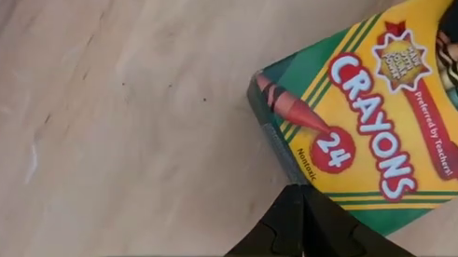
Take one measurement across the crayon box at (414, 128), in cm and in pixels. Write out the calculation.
Actual span ≈ 6.9 cm
Edges: (361, 22), (450, 200)
Span in the image = √((450 - 361)² + (200 - 22)²) = 199 px
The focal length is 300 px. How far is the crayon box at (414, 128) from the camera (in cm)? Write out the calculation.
Distance = focal length × actual span / span in the image = 300 × 6.9 / 199 = 10.4 cm
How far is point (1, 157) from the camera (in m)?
0.115
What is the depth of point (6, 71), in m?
0.114
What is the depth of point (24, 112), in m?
0.116
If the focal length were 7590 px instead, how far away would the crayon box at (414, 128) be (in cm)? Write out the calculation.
Distance = focal length × actual span / span in the image = 7590 × 6.9 / 199 = 263.2 cm
